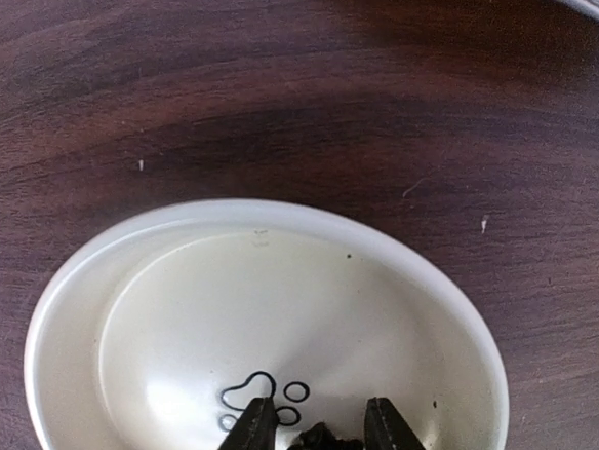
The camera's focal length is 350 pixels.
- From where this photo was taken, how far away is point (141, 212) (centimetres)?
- 10.0 centimeters
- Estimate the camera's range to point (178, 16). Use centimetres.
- 9.5 centimeters
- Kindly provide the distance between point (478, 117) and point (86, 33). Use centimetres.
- 13.6 centimeters
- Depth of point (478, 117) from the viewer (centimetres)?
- 9.5 centimeters
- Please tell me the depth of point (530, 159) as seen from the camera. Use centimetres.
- 9.5 centimeters
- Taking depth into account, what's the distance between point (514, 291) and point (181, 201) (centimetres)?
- 11.0 centimeters
